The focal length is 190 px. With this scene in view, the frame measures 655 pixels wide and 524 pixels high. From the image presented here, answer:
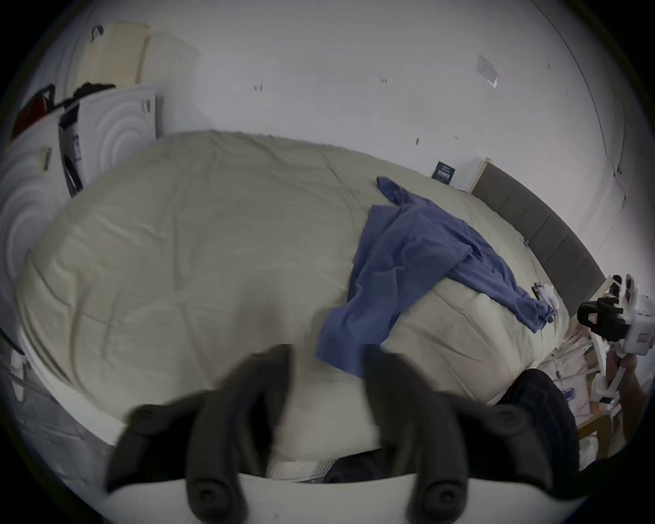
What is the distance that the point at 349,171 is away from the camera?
1.945 ft

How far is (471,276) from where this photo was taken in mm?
347

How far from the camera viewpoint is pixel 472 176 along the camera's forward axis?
113.4 cm

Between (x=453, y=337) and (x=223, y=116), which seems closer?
(x=453, y=337)

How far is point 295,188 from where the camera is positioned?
40.0cm

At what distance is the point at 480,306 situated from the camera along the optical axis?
29.3 cm

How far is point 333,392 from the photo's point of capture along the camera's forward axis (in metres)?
0.155

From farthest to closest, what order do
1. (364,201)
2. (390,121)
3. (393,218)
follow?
(390,121), (364,201), (393,218)

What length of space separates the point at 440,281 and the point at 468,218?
0.537 meters

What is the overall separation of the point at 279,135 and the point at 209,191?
0.826m

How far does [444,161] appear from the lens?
1079mm

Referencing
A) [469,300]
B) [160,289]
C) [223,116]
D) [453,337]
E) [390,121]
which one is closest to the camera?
[160,289]

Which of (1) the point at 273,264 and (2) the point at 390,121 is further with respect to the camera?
(2) the point at 390,121

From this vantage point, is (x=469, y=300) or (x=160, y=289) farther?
(x=469, y=300)

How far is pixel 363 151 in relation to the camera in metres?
1.026

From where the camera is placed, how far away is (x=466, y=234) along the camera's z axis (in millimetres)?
484

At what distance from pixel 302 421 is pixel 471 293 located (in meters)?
0.363

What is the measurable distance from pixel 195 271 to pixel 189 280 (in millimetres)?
16

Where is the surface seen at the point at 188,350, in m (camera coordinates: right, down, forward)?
(-0.132, 0.083, 0.141)

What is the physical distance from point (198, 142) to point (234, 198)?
0.516 meters

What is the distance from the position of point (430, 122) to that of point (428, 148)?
0.178 m

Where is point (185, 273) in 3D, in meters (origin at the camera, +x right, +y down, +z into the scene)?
(-0.173, 0.012, 0.195)

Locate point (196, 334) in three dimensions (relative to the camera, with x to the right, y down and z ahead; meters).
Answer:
(-0.129, 0.070, 0.155)
